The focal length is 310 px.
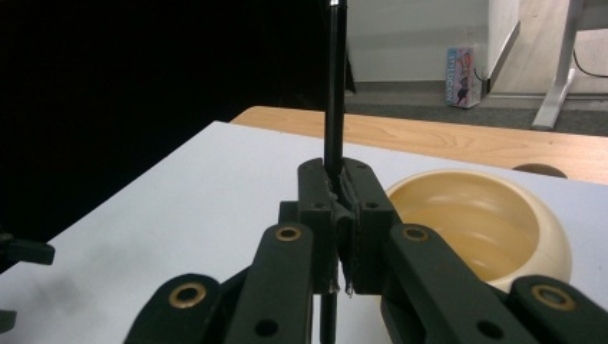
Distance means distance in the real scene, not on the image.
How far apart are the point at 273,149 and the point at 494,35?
143.9cm

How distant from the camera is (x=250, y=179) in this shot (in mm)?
438

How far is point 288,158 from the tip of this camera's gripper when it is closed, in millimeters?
341

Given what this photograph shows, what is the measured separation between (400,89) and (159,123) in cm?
130.7

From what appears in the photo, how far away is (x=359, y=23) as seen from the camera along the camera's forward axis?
1.704 meters

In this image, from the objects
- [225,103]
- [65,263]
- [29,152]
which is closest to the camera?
[65,263]

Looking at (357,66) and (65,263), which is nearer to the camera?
(65,263)

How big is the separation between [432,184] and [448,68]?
1.477m

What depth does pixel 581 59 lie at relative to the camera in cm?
143.4

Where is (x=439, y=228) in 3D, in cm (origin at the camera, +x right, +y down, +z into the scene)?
(9.8, 4.1, 22.4)

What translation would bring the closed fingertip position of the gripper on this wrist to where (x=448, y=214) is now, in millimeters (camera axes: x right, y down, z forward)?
(92, 23, 105)

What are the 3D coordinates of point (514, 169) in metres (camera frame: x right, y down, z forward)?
(0.223, -0.002, 0.327)

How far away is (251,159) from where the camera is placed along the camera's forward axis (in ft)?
1.567

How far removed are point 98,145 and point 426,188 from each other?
96.8cm

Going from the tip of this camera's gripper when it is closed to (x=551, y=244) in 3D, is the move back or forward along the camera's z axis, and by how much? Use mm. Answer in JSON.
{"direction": "forward", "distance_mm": 29}

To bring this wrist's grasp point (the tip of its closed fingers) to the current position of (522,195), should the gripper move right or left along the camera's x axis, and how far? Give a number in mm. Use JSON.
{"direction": "right", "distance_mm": 106}

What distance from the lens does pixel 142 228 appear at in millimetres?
426

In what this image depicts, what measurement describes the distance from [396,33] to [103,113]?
1.385 meters

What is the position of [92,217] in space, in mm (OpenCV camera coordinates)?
(-333, 72, 488)

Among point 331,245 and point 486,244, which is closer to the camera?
point 331,245

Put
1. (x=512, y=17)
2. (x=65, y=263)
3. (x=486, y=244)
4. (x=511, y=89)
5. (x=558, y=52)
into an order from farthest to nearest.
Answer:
(x=512, y=17) > (x=558, y=52) > (x=511, y=89) > (x=65, y=263) > (x=486, y=244)

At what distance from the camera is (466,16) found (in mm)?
1357

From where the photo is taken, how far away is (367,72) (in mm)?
1873

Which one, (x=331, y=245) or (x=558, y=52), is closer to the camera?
(x=331, y=245)

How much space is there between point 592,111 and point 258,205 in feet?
4.668

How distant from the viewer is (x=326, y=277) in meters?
0.082

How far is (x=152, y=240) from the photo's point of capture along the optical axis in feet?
1.308
